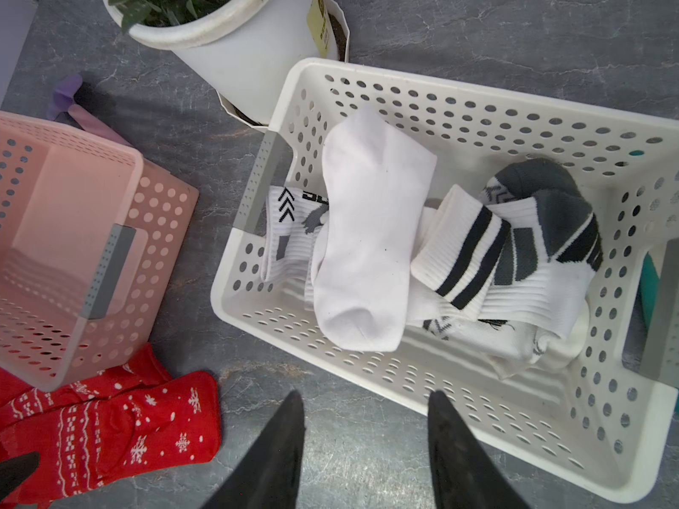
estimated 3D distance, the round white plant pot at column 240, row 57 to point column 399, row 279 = 0.20 meters
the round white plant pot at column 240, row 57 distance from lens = 0.22 meters
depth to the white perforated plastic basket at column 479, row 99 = 0.19 meters
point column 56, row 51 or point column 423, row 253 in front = point column 423, row 253
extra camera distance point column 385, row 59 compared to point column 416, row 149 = 0.08 meters
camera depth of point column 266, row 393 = 0.29 meters
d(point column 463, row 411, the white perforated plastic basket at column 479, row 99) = 0.20 meters
